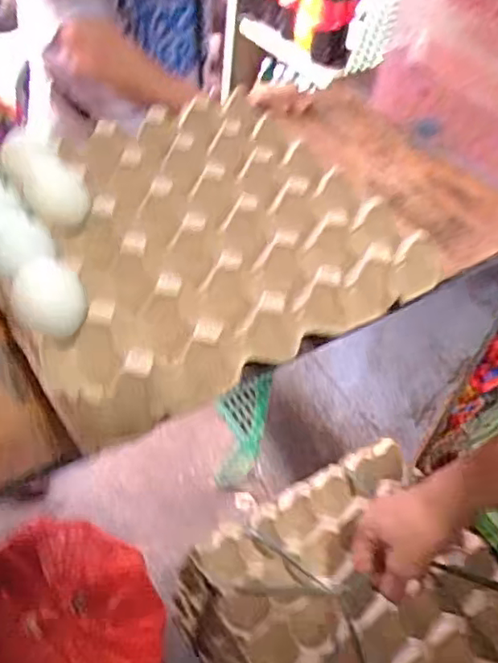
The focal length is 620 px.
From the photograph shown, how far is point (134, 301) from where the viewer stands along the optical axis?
0.427 m

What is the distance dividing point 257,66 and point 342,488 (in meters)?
2.072

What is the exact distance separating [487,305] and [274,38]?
75.66 inches

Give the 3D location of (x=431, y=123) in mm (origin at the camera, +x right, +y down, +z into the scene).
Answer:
(178, -203, 602)

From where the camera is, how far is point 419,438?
801 millimetres

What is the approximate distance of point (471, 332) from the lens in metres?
0.667

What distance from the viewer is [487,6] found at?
0.489m

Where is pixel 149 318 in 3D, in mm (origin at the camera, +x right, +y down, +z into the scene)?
(-65, -9, 398)

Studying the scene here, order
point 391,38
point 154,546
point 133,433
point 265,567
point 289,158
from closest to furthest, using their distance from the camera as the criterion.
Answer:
point 133,433, point 289,158, point 265,567, point 154,546, point 391,38

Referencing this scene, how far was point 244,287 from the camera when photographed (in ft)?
1.402

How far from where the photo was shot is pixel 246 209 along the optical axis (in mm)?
462

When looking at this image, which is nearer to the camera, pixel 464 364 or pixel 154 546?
pixel 464 364

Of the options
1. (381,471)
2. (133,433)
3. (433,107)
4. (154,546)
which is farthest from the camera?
(154,546)

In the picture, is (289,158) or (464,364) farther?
(464,364)

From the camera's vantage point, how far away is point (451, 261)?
492 millimetres

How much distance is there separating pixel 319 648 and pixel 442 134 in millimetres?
517

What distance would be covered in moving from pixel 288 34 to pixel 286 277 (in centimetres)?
209.4

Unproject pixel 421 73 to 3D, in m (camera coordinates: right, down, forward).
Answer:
(0.162, -0.243, 0.580)

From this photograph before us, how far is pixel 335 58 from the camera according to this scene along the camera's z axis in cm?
200.7

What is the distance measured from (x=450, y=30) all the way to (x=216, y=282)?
31.3cm

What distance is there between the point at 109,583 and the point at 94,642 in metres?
0.075

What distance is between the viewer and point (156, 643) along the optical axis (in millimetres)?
810

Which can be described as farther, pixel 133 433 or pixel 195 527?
pixel 195 527
